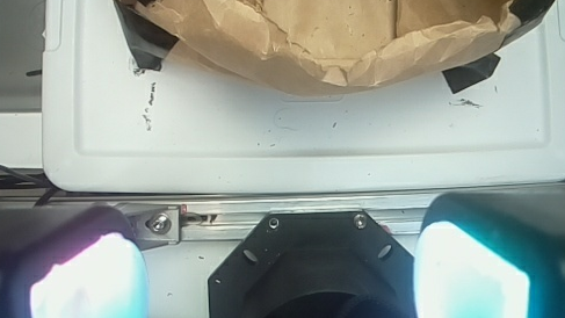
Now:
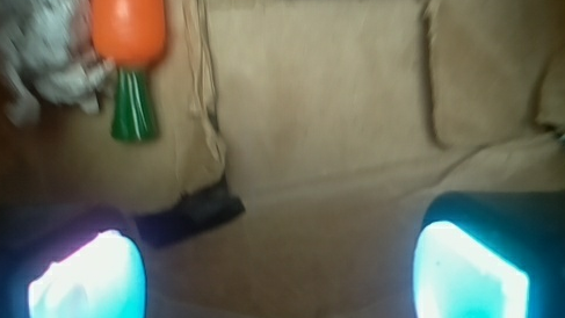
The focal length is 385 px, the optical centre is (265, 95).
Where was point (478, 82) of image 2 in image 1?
[430, 14]
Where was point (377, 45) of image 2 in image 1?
out of view
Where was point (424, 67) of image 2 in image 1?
[396, 1]
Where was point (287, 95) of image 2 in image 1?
[307, 2]
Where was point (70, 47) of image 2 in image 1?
out of view
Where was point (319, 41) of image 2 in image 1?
out of view
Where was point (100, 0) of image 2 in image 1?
out of view
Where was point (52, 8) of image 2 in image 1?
out of view
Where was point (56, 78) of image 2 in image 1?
out of view
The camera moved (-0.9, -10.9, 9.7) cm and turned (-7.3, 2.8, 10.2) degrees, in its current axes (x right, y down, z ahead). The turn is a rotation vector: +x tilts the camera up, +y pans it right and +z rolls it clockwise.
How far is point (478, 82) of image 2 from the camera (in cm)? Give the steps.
Match in image 1: (430, 14)
Lens distortion: small
Corrected for the turn = (430, 14) rotated by (7.3, -2.8, -10.2) degrees = (393, -64)
Parallax in y = -64 - 82 = -146 px
Pixels from centre = -64 - 95 = -159 px
Depth = (focal length · move down - pixels from centre · move ahead) / parallax = (385 · (-10.9) - (-159) · 9.7) / (-146) = (-4196.5 - (-1542.3)) / (-146) = -2654.2 / (-146) = 18.2 cm
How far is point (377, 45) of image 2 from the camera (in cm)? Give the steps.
Match in image 1: out of view, so can't triangulate
Depth by eye ≈ 18.1 cm
